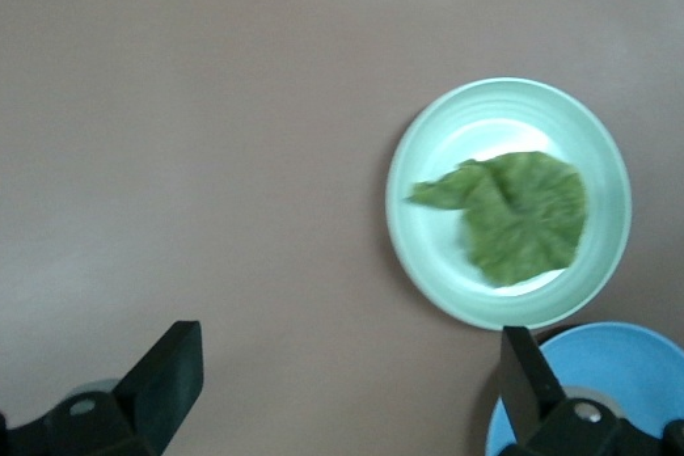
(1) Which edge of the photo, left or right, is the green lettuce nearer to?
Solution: Right.
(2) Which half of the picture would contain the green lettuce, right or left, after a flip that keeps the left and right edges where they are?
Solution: Right.
